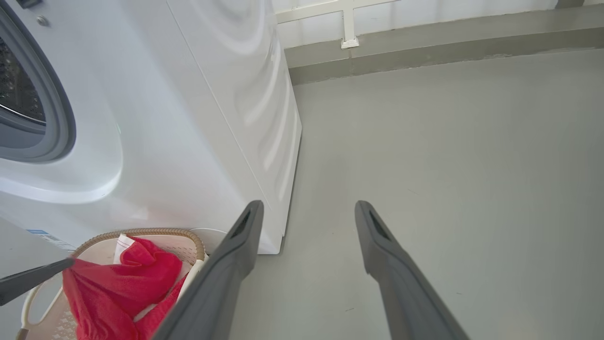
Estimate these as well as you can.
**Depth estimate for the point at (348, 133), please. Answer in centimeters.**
Seen from the camera, the point at (348, 133) lies at a depth of 75.3 centimeters.

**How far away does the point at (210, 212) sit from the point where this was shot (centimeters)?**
The estimated depth of the point at (210, 212) from the camera is 36.8 centimeters.

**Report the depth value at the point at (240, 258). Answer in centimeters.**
The z-distance from the camera to the point at (240, 258) is 8.1 centimeters.

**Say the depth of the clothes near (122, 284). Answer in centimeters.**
The z-distance from the camera to the clothes near (122, 284) is 36.3 centimeters.

